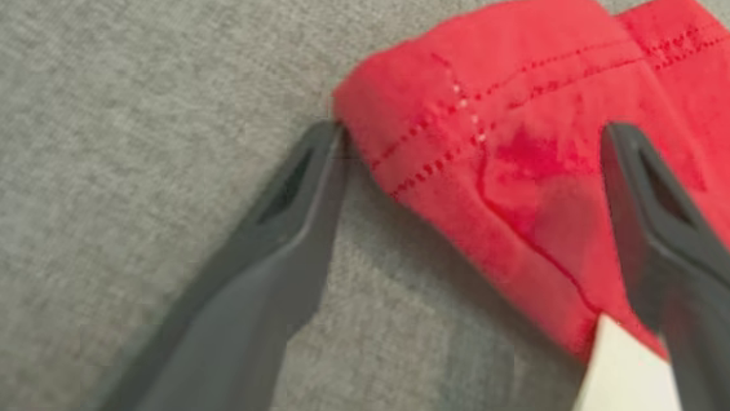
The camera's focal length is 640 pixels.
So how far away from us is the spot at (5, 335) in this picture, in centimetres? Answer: 7.9
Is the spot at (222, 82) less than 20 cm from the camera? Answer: yes
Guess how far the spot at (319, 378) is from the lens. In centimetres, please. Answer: 9.3
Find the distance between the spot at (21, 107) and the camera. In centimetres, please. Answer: 8.5
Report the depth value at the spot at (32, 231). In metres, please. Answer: 0.082
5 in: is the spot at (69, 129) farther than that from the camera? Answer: no
